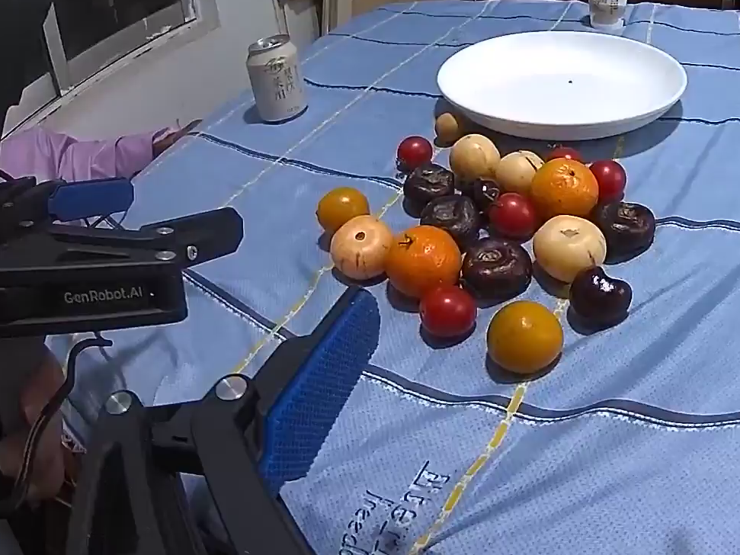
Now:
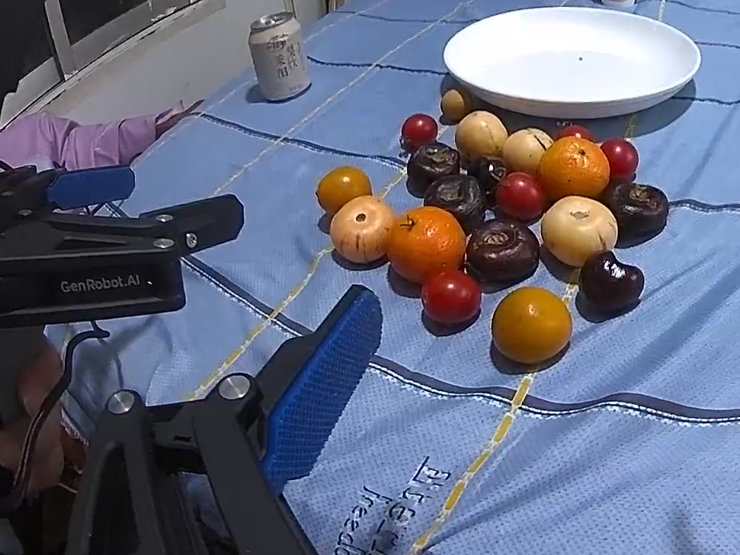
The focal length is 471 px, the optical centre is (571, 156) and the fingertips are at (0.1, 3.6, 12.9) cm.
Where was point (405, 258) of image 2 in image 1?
[404, 274]
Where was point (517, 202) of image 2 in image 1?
[509, 221]
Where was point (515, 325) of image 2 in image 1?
[509, 336]
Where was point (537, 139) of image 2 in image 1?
[529, 160]
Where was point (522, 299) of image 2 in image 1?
[515, 313]
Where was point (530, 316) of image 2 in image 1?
[523, 328]
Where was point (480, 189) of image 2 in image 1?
[474, 209]
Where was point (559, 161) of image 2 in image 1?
[550, 181]
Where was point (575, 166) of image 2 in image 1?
[564, 186]
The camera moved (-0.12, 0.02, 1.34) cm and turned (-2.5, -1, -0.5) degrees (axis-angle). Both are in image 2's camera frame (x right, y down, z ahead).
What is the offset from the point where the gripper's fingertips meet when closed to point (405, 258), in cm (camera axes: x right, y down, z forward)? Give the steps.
Same point in image 1: (404, 274)
Lens distortion: small
Corrected for the turn = (404, 274) rotated by (2.5, 1, 0.5) degrees = (414, 250)
Shift in x = 414 - 405 = 9 px, too small to triangulate
Estimated depth: about 23.9 cm
Right of the camera: about -8.9 cm
Down from the camera: about 5.5 cm
Offset = (right, down, depth) - fingertips = (-8.9, 5.5, 23.9) - (0.1, 3.6, 12.9) = (-9.0, 1.9, 11.0) cm
Between the fingers? no
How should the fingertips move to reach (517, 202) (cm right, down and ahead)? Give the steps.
Same point in image 1: (509, 221)
Lens distortion: small
Corrected for the turn = (509, 221) rotated by (2.5, 1, 0.5) degrees = (517, 200)
Shift in y = 200 - 202 = -2 px, too small to triangulate
Estimated depth: about 29.3 cm
Right of the camera = (x - centre x) * depth / focal length = (517 - 571) * 29.3 / 471 = -3.4 cm
Down from the camera = (y - centre y) * depth / focal length = (202 - 156) * 29.3 / 471 = 2.9 cm
Offset = (right, down, depth) - fingertips = (-3.4, 2.9, 29.3) - (0.1, 3.6, 12.9) = (-3.5, -0.7, 16.4) cm
Between the fingers? no
